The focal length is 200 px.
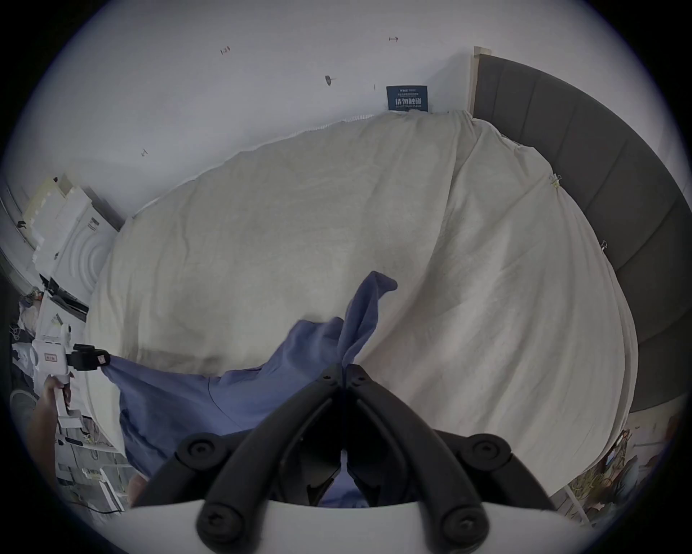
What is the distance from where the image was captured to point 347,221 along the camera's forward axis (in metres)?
0.348

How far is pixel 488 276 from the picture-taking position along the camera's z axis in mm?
252

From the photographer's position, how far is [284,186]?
446 mm

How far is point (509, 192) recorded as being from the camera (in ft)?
1.014

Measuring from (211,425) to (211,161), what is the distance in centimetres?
104.3

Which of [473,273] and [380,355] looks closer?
[380,355]

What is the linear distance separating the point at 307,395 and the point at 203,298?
1.191 feet

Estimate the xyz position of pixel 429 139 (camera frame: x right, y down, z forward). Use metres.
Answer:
(0.231, -0.382, 0.453)

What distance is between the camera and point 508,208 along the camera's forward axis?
29.1 centimetres

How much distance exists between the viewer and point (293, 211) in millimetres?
391

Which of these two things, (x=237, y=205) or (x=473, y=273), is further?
(x=237, y=205)

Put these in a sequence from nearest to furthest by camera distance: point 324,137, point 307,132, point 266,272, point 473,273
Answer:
point 473,273 → point 266,272 → point 324,137 → point 307,132

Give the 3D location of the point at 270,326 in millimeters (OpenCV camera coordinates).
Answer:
(-112, 72, 284)

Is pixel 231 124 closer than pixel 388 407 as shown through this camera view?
No

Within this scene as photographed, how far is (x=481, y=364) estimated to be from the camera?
0.210m

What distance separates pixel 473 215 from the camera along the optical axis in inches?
11.79

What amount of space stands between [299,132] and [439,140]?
51.8 centimetres

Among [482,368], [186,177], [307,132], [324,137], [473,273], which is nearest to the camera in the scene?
[482,368]

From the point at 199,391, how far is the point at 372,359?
0.870 feet

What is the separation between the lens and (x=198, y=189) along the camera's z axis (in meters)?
0.586

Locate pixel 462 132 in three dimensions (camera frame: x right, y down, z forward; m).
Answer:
(0.349, -0.436, 0.448)

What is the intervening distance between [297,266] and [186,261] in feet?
1.021

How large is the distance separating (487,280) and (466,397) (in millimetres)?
164
